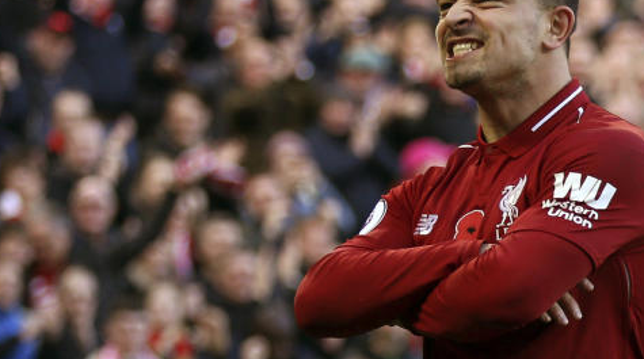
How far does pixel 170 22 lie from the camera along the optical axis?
24.3 meters

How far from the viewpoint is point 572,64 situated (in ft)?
83.8

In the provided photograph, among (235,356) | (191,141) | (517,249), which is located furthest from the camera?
(191,141)

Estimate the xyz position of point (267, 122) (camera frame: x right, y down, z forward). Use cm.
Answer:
(-31, -33, 2243)

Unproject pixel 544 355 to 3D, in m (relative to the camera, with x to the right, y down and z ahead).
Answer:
(0.41, 0.32, 7.22)

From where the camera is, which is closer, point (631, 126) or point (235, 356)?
point (631, 126)

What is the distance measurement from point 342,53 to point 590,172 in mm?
17714

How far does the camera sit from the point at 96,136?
20533 mm

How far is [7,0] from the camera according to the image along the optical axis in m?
22.7

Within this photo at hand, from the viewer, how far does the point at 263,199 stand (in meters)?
20.6

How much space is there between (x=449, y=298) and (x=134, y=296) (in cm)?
1115

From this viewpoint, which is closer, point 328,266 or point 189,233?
point 328,266

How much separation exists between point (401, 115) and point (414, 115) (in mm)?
73

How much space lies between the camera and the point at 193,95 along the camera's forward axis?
72.3ft

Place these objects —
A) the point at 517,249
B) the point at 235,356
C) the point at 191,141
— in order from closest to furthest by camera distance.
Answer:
the point at 517,249 < the point at 235,356 < the point at 191,141

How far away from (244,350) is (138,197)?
2676mm

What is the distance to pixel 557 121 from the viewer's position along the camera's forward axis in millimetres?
7639

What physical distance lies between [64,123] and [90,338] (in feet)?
8.57

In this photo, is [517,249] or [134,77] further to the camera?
[134,77]

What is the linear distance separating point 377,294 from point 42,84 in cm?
1503

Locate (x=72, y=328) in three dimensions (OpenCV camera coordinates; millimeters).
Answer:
(-1151, 688, 18084)

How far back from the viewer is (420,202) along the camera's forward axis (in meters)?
8.06

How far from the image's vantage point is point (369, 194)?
22396 mm
